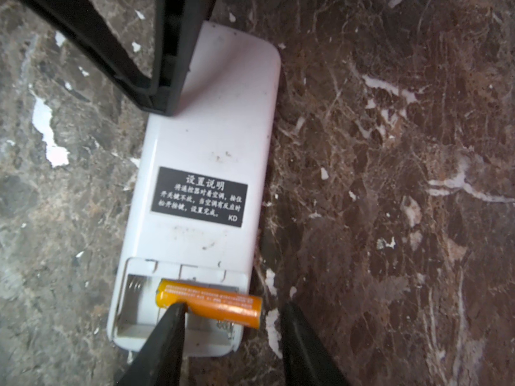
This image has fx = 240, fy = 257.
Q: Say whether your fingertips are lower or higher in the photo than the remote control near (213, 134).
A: The fingertips are lower in the photo.
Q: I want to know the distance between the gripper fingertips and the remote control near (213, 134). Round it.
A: My estimate: 7 cm.
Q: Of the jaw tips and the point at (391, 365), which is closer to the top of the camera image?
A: The jaw tips are nearer the top of the camera image than the point at (391, 365).
